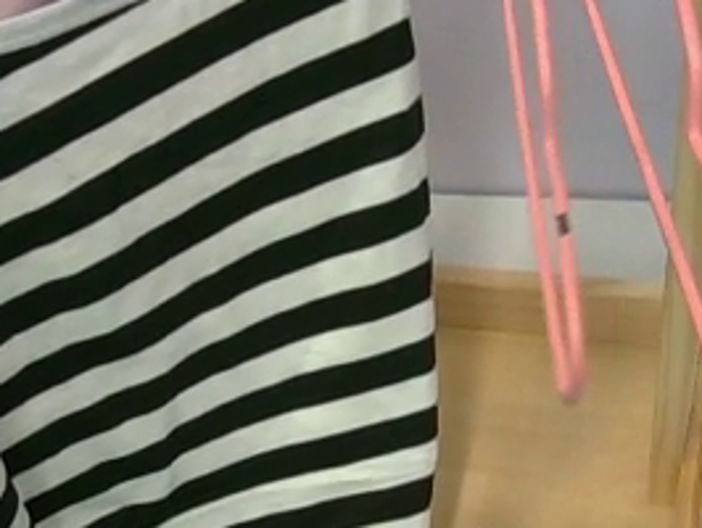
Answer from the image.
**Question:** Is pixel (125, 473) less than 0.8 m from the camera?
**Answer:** Yes

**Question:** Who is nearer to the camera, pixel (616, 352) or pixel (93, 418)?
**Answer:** pixel (93, 418)

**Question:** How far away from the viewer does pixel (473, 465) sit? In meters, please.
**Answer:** 0.687

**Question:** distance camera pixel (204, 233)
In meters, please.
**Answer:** 0.505

